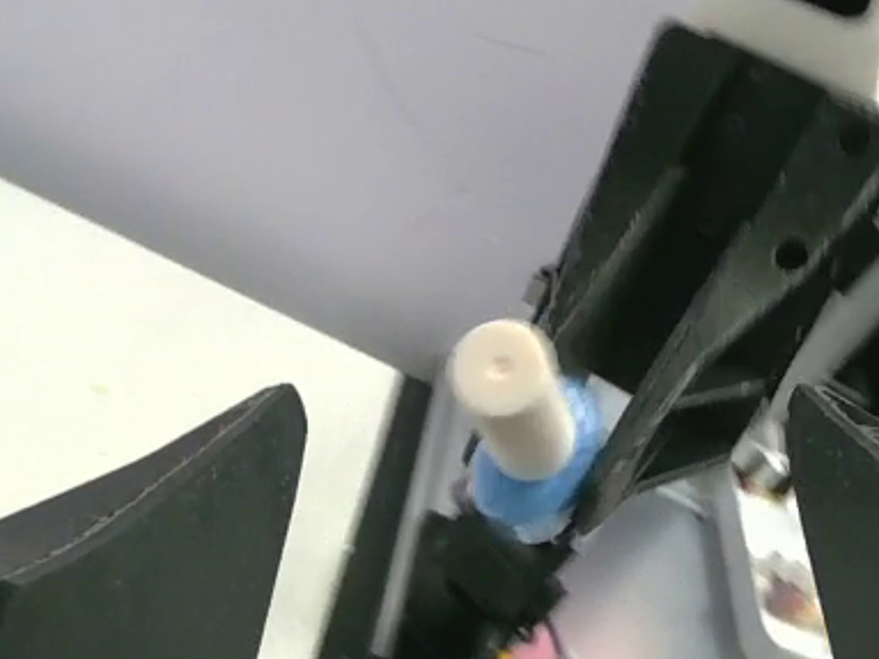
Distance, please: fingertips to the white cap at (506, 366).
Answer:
1.6 cm.
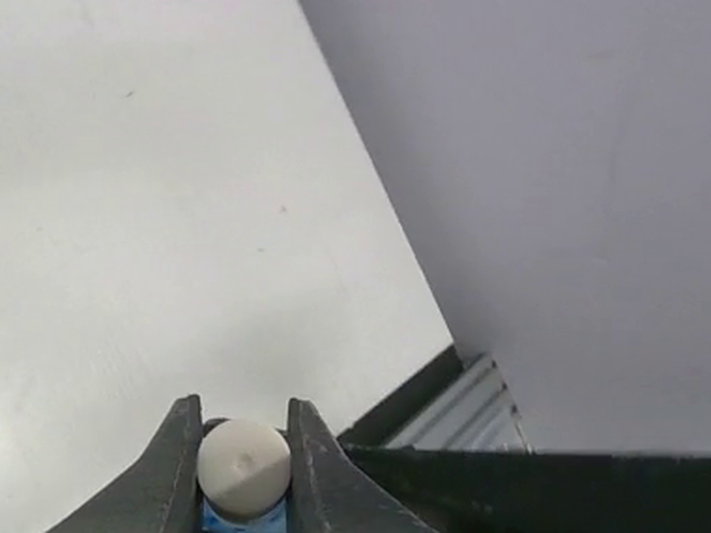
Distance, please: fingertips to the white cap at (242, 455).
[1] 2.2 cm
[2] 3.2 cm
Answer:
2
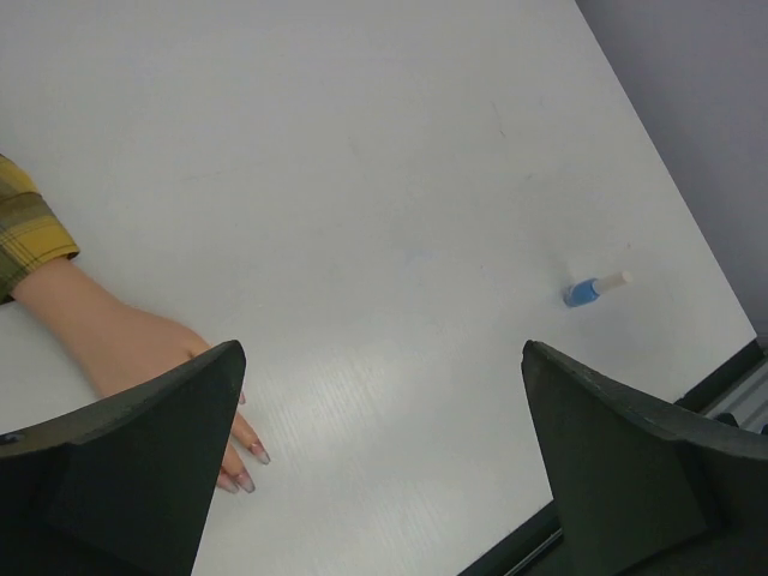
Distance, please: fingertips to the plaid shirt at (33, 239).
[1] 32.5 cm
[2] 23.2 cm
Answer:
1
